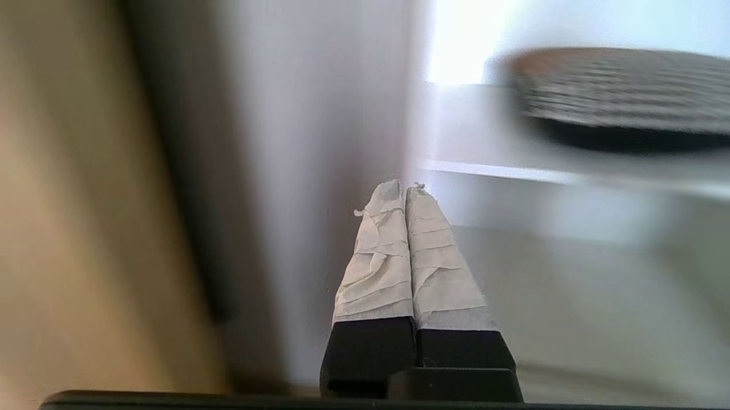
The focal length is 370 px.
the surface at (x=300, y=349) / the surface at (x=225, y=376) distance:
21 cm.
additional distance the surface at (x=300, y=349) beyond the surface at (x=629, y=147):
21 cm.
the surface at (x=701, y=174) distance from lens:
52 cm.
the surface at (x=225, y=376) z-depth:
82 cm.
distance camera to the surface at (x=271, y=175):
55 cm.
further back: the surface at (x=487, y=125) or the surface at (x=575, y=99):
The surface at (x=487, y=125).
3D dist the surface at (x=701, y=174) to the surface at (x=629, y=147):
9 cm.
